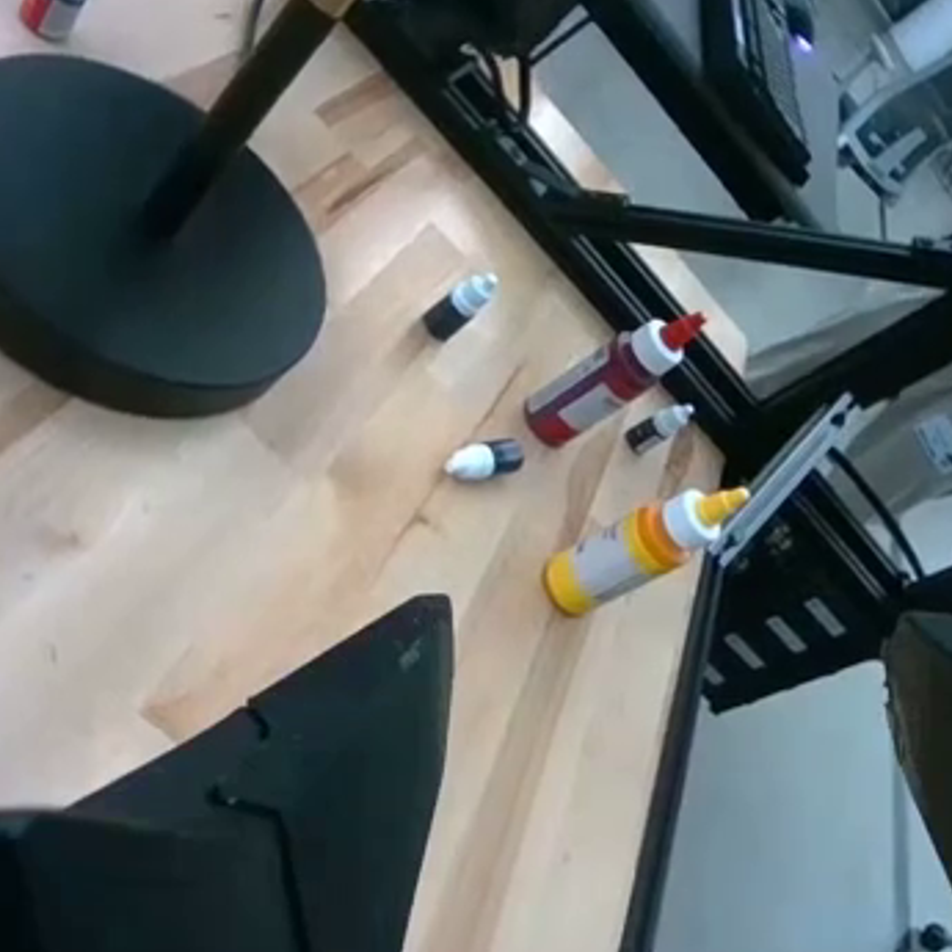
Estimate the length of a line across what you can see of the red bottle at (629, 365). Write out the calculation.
Real span ≈ 11.8 cm
Edges: (533, 432), (701, 316)
Span in the image = √((701 − 533)² + (432 − 316)²) = 204 px
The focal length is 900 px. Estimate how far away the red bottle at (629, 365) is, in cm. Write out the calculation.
Depth = focal length × real span / span in the image = 900 × 11.8 / 204 = 52.1 cm
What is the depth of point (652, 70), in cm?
89.0
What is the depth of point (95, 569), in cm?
30.1
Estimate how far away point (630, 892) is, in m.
0.419
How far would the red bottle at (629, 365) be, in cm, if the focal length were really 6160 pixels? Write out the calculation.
Depth = focal length × real span / span in the image = 6160 × 11.8 / 204 = 356.3 cm
